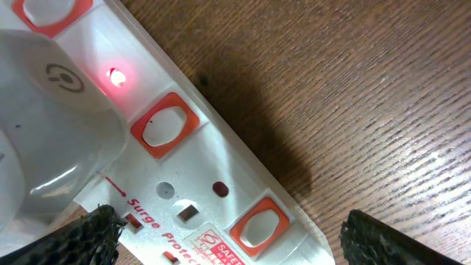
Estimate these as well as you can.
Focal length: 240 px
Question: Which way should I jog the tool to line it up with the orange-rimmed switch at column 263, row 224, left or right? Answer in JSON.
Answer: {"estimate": "right"}

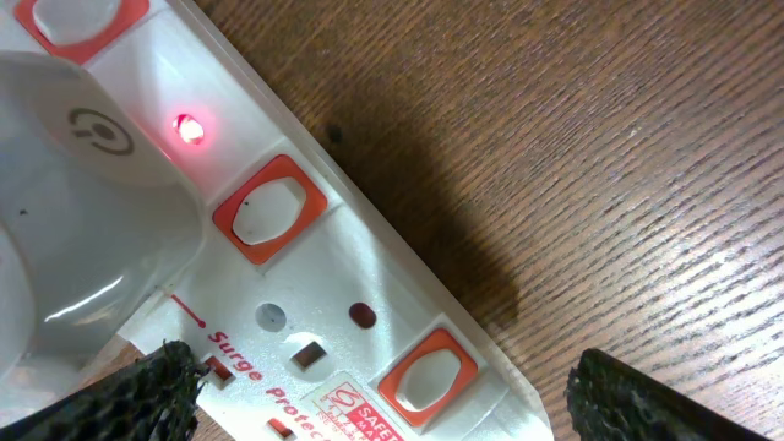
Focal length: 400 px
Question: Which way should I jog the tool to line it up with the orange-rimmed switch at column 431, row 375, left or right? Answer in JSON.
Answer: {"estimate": "right"}

